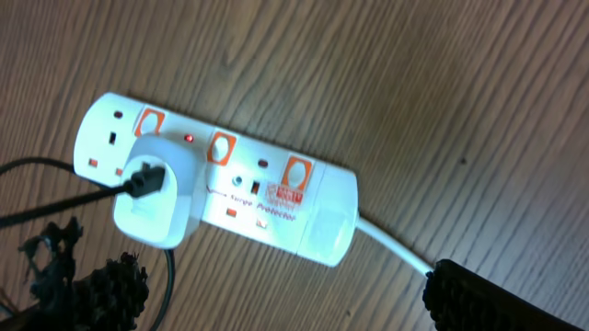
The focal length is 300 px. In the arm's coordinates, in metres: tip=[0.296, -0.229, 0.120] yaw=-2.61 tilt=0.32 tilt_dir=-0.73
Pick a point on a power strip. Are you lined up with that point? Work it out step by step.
Power strip: pixel (272, 194)
Spot straight below the gripper: (308, 198)
Error right in the image ~ -0.024 m
Error up in the image ~ 0.003 m
Image right, in the arm's axes = (cos(yaw), sin(yaw)) = (cos(-2.61), sin(-2.61)) = (-0.862, -0.507)
Image up, in the arm's axes = (-sin(yaw), cos(yaw)) = (0.507, -0.862)
Move = error right * image right + error up * image up = -0.024 * (-0.862, -0.507) + 0.003 * (0.507, -0.862) = (0.022, 0.010) m
Goal = tip + move = (0.296, -0.229) + (0.022, 0.010) = (0.318, -0.219) m
Distance to move = sqrt(0.022**2 + 0.010**2) = 0.024 m
Lined up (within 0.02 m)? 0.024 >= 0.02, so no
